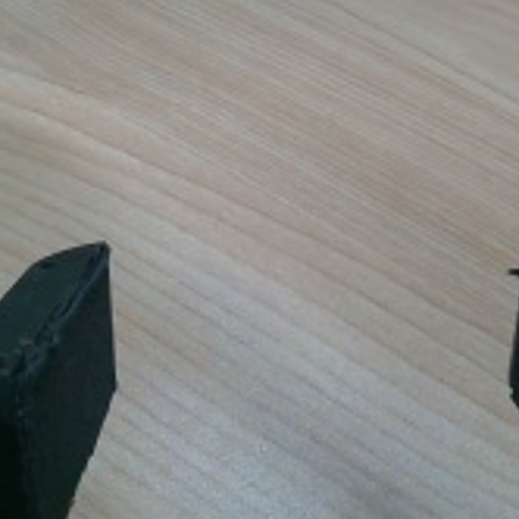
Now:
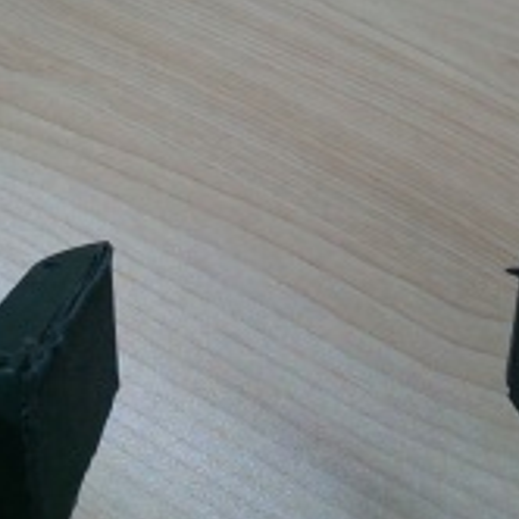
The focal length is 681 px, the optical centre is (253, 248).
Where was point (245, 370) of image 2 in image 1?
[315, 414]
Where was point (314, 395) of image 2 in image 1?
[384, 443]
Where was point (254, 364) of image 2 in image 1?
[324, 408]
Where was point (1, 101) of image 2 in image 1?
[66, 125]
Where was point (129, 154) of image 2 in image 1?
[195, 185]
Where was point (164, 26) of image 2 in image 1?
[227, 53]
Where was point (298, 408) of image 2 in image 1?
[369, 456]
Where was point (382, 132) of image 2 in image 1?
[449, 171]
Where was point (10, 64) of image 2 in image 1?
[75, 87]
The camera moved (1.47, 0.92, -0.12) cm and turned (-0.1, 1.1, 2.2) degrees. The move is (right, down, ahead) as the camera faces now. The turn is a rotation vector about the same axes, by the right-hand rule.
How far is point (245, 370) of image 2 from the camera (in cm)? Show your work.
Same point in image 1: (315, 414)
Lens distortion: small
Corrected for the turn = (315, 414) rotated by (0.1, -1.1, -2.2) degrees = (308, 410)
Disparity in x = 308 - 245 = 63 px
Pixels from centre = 308 - 253 = 55 px
Depth = (focal length · move right - pixels from centre · move ahead) / disparity = (681 · 1.47 - 55 · (-0.12)) / 63 = (1001.07 - (-6.6)) / 63 = 1007.67 / 63 = 16.0 cm
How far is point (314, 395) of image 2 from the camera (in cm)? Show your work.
Same point in image 1: (384, 443)
Lens distortion: small
Corrected for the turn = (384, 443) rotated by (0.1, -1.1, -2.2) degrees = (378, 436)
Disparity in x = 378 - 314 = 64 px
Pixels from centre = 378 - 253 = 125 px
Depth = (focal length · move right - pixels from centre · move ahead) / disparity = (681 · 1.47 - 125 · (-0.12)) / 64 = (1001.07 - (-15)) / 64 = 1016.07 / 64 = 15.9 cm
